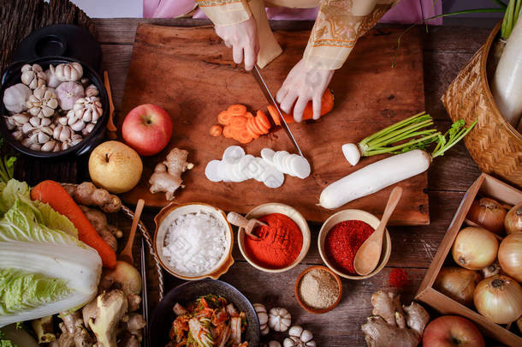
In the real world, how wide is the white daikon radish @ (375, 177)? In millimetres, please. Return JSON.
Answer:
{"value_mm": 41}
the depth at the white daikon radish @ (375, 177)? In millimetres, please. Return JSON.
Answer:
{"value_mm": 916}
Estimate how far from the lens the wooden spoon @ (376, 239) is. In millimetres, please. Return JSON.
Answer:
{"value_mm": 861}
